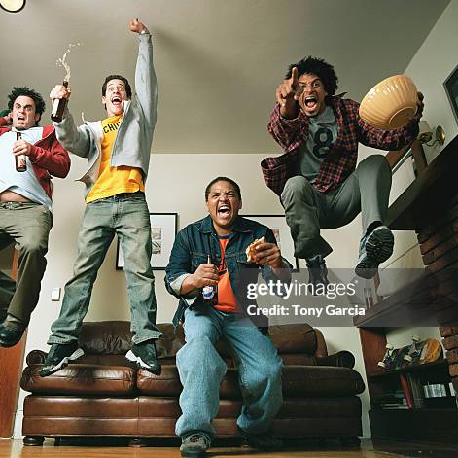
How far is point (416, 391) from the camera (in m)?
2.807
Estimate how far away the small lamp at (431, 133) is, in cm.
293.0
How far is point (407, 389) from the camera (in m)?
2.893
